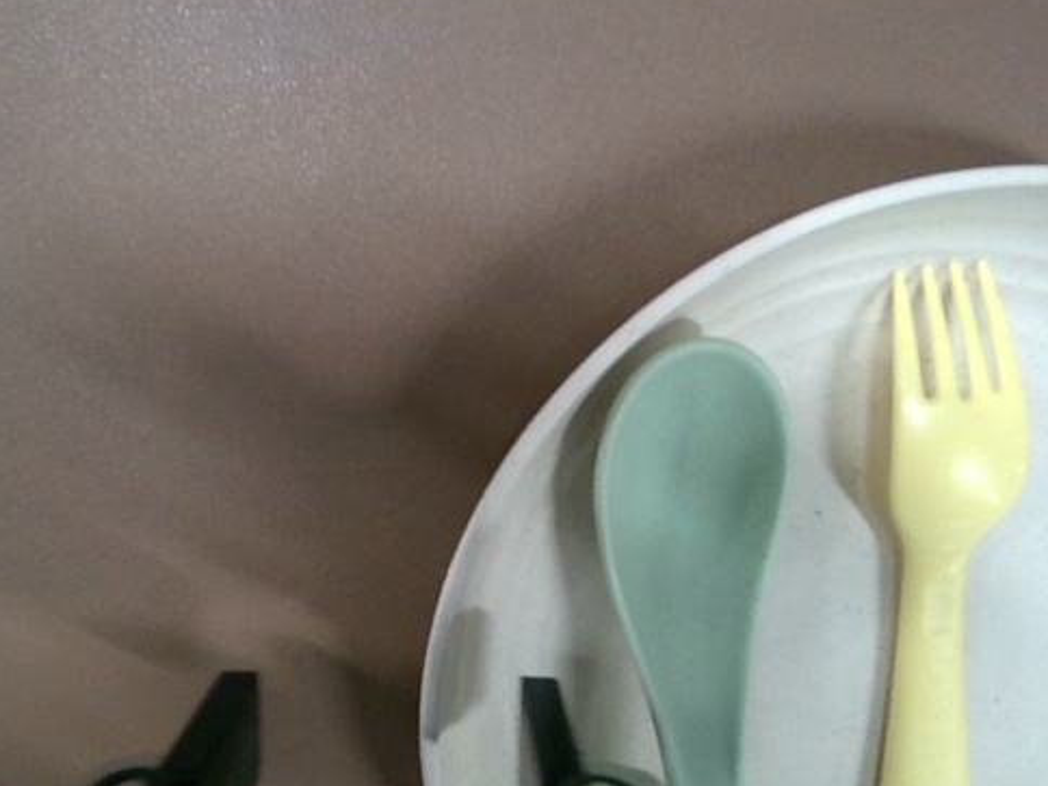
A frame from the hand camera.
For someone facing the lens head-on, which arm, left or right, would have to reach across their body to touch the plate at [795, 293]?
A. left B. right
B

Would the plate at [795, 293] mostly fit inside a crop of the image's left half?
A. no B. yes
A

